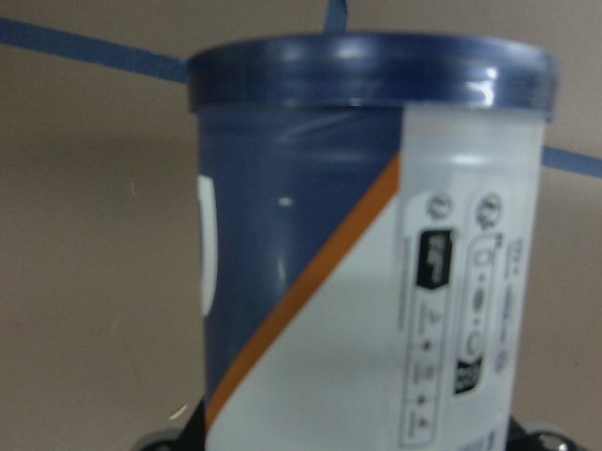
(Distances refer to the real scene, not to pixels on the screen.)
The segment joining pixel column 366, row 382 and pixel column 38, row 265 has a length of 16.0 centimetres.
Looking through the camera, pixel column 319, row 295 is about 7.9 centimetres away.
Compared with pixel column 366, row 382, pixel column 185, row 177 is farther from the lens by 11.2 centimetres.
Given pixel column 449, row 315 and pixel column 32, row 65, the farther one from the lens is pixel column 32, row 65.
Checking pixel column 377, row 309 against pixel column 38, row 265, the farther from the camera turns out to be pixel column 38, row 265.
